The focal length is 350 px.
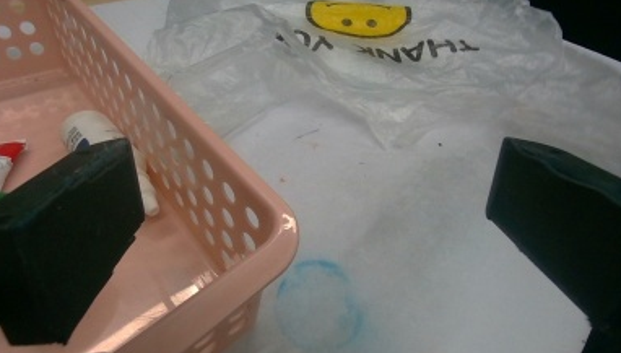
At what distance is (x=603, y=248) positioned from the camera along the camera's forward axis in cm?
6.2

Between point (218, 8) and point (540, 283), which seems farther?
point (218, 8)

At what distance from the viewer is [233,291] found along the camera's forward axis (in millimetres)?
96

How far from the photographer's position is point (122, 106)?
19.9 cm

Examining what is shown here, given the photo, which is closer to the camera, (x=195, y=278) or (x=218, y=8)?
(x=195, y=278)

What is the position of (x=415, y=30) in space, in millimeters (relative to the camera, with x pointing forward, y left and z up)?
(410, -121, 170)

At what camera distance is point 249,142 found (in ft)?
0.85

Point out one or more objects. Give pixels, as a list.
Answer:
- faint blue ring stain (319, 301)

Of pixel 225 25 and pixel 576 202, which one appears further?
pixel 225 25

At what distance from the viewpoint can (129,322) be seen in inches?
6.34

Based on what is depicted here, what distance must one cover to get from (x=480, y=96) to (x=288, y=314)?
11.04 inches

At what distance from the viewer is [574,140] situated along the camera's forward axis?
318 mm

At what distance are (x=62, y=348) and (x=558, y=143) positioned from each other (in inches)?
14.76

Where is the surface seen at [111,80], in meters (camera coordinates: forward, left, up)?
(0.195, 0.113, 0.055)

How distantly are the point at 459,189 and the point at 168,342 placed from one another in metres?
0.22

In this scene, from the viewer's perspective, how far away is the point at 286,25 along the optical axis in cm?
35.2

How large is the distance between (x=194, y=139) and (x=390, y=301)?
0.433 feet

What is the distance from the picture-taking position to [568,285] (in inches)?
2.73
